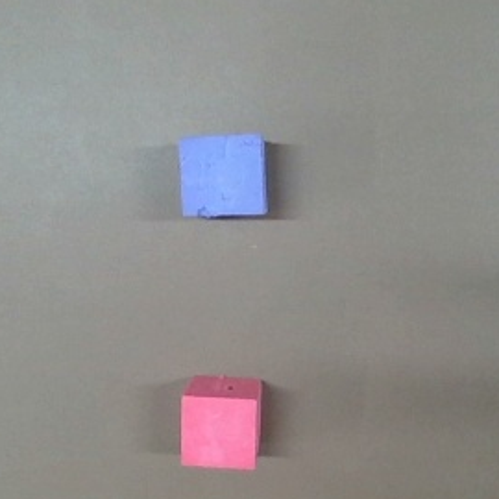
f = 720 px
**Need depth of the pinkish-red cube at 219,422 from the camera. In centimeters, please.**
56.8 cm

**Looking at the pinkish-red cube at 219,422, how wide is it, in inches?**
2.6 in

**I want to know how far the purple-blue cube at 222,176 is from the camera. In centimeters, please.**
53.2 cm

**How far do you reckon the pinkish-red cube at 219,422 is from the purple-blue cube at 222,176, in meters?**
0.190 m

